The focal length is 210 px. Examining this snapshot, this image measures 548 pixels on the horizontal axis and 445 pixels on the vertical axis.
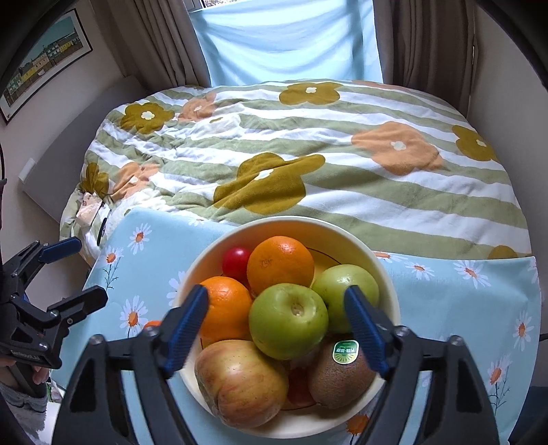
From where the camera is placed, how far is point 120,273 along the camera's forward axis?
26.2cm

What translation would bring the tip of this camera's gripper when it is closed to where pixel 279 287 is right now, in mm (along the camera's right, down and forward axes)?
(2, -1, 5)

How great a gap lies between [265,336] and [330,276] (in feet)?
0.207

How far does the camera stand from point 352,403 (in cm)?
11.1

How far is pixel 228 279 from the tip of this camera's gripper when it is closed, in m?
0.059

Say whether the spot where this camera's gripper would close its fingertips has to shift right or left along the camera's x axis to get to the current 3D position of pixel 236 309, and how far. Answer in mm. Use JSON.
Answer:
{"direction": "left", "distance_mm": 31}

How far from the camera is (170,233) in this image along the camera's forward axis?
0.908 ft

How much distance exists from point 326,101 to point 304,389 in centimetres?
86.5

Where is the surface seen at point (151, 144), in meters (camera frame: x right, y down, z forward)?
(-0.588, -0.426, 0.813)

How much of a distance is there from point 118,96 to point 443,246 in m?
1.765

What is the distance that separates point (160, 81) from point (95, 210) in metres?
0.996

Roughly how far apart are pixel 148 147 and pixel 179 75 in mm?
677

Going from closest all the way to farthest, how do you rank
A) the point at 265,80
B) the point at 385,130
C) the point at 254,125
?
the point at 385,130, the point at 254,125, the point at 265,80

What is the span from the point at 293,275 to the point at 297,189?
358 mm

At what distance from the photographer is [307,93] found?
0.735m

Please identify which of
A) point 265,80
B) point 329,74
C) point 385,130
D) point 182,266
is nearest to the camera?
point 182,266

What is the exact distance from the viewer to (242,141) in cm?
67.6

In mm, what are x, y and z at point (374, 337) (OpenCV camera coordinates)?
(41, 43, 72)

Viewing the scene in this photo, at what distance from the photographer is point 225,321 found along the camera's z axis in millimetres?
149

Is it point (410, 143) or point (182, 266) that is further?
point (410, 143)

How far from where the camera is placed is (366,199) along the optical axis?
0.449 metres

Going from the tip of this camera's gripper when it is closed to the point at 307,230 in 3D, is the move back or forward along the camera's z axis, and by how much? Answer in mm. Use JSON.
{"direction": "forward", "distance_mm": 70}

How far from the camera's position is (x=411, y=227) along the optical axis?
395 millimetres

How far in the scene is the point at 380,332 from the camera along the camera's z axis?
71 mm

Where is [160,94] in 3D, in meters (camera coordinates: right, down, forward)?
(-0.718, -0.873, 0.964)

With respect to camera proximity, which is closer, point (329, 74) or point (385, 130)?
point (385, 130)

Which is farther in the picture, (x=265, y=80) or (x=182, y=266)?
(x=265, y=80)
